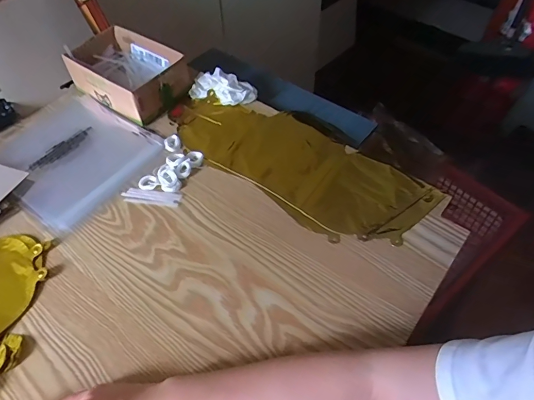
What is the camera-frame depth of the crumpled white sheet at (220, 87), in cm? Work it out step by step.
Edges: (194, 81), (257, 93)
Physical span parallel to the image plane ≈ 11.1 cm
Span in pixels = √((257 - 194)² + (93 - 81)²) = 64 px
Focal length ≈ 390 px
Depth = focal length · physical span / span in pixels = 390 · 11.1 / 64 = 67.6 cm
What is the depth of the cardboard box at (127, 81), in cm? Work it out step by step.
Edges: (62, 54), (162, 110)
Physical span parallel to the image plane ≈ 20.6 cm
Span in pixels = √((162 - 62)² + (110 - 54)²) = 115 px
Depth = focal length · physical span / span in pixels = 390 · 20.6 / 115 = 69.9 cm
